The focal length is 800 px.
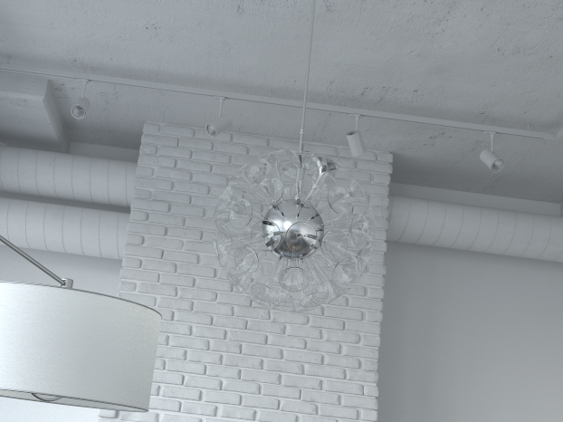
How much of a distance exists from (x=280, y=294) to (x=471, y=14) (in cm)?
172

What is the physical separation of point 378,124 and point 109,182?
5.83ft

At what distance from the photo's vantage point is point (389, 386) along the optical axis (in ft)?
18.2

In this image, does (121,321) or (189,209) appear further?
(189,209)

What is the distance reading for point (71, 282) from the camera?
172 centimetres

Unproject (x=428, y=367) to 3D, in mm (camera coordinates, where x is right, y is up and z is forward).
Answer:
(1007, -1074, 5627)

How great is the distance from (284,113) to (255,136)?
426 millimetres

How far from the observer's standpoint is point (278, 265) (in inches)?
105

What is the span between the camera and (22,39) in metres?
4.31

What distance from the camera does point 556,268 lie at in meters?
5.94

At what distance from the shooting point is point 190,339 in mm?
4884

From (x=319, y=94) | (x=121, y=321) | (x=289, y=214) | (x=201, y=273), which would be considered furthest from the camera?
(x=201, y=273)

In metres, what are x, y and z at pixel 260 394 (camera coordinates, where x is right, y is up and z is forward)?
(-0.13, -1.10, 4.86)

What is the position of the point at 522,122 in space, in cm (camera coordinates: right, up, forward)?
(140, 52, 479)

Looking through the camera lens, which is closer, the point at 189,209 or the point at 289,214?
the point at 289,214

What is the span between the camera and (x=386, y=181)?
5.33 m

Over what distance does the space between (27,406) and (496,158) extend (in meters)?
3.35

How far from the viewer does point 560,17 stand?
369 cm

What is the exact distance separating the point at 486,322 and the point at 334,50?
256 centimetres

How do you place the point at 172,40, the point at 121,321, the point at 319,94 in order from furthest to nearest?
the point at 319,94, the point at 172,40, the point at 121,321

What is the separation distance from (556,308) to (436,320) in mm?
873

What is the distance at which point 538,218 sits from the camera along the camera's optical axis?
5.54m

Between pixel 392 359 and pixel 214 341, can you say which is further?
pixel 392 359
